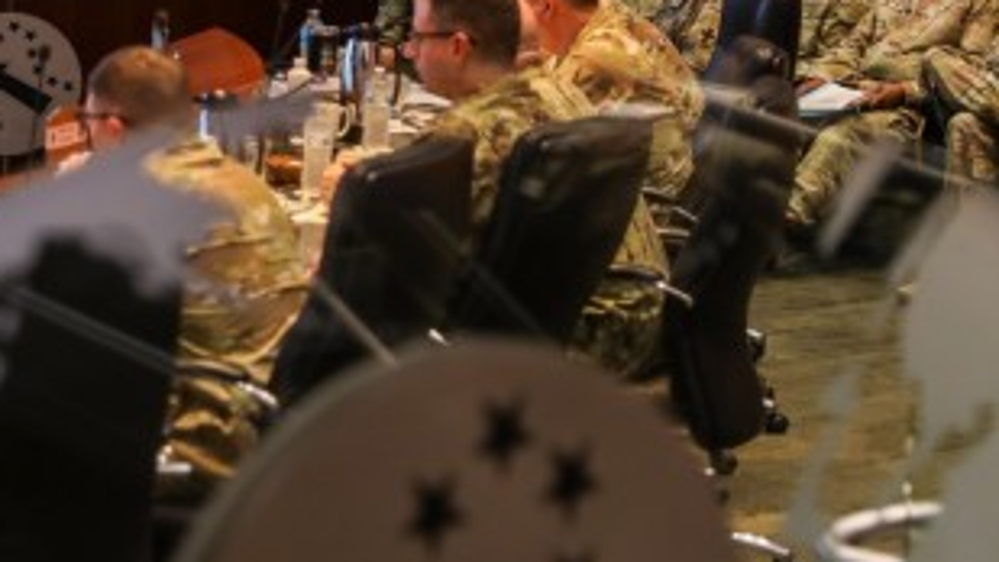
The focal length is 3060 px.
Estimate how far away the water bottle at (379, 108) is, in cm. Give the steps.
Endpoints: (379, 67), (374, 151)
Physical size ≈ 16.6 cm
Size in the image = sqrt((379 - 374)^2 + (151 - 67)^2) = 84 px
Depth = focal length * physical size / size in the image = 3060 * 16.6 / 84 = 604.7 cm
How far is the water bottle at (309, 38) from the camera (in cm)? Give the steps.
Endpoints: (316, 8), (303, 72)
Physical size ≈ 16.0 cm
Size in the image = sqrt((316 - 303)^2 + (72 - 8)^2) = 65 px
Depth = focal length * physical size / size in the image = 3060 * 16.0 / 65 = 753.2 cm
